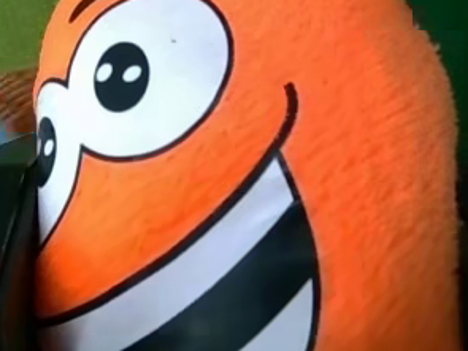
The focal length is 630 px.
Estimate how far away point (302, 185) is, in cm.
6.5
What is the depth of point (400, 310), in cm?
6.1
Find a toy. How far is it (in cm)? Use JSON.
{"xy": [248, 289], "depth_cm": 6.5}
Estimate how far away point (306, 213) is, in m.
0.064
